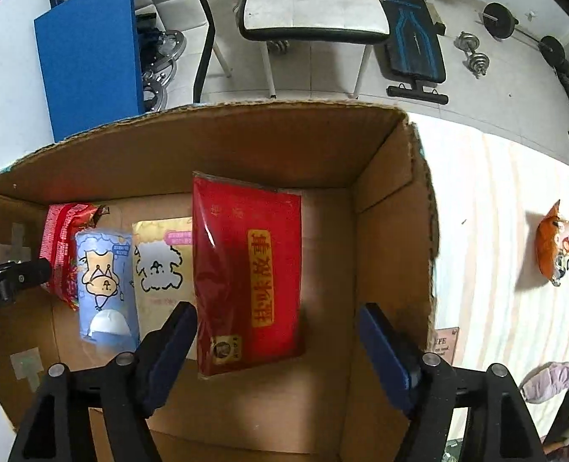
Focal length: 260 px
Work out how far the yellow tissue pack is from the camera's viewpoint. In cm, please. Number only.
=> 14.6
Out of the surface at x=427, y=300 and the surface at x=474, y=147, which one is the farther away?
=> surface at x=474, y=147
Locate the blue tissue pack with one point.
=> x=106, y=284
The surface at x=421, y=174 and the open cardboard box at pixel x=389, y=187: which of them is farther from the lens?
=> open cardboard box at pixel x=389, y=187
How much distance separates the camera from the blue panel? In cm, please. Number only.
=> 37.9
